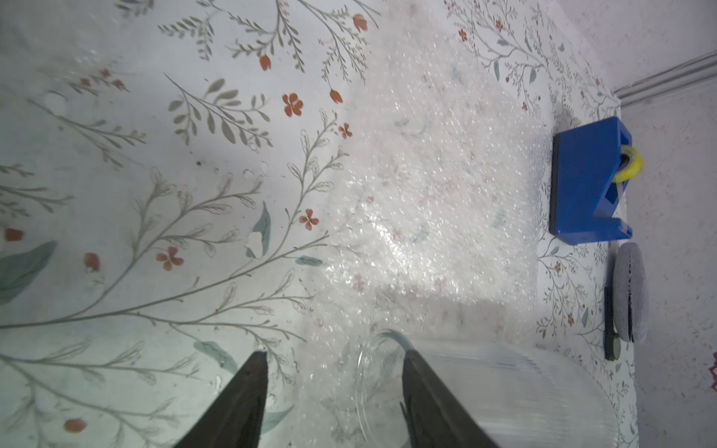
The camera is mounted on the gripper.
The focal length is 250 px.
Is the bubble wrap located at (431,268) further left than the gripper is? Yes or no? No
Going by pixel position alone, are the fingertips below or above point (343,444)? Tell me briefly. The fingertips appear above point (343,444) in the image.
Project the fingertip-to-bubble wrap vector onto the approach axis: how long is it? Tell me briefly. About 12.1 centimeters along the axis.
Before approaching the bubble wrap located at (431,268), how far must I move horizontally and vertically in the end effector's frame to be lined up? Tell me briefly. Move 7.9 centimeters to the right and 4.9 centimeters down.
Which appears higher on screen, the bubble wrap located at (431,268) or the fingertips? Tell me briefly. The bubble wrap located at (431,268) is higher in the image.
